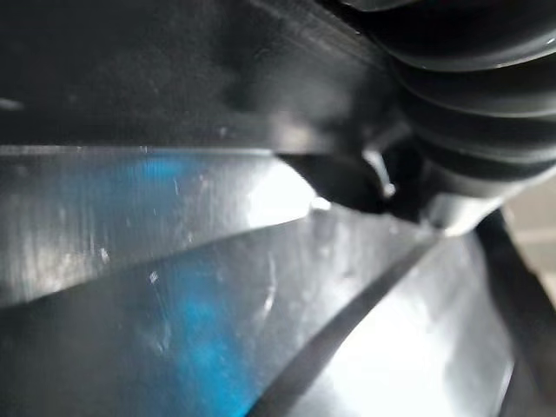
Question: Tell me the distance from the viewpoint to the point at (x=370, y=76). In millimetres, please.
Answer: Roughly 79 mm from the viewpoint.

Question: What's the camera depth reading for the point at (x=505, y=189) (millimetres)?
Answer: 88 mm from the camera.

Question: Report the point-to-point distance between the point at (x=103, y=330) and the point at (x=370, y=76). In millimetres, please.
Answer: Around 126 mm.

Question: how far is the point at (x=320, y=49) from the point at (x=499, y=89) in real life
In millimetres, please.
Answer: roughly 39 mm

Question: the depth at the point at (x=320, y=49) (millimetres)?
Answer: About 63 mm.

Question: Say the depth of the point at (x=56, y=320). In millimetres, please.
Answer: It's roughly 81 mm from the lens.

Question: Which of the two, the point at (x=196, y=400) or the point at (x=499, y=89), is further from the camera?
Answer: It would be the point at (x=196, y=400).

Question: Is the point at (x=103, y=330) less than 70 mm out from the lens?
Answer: no

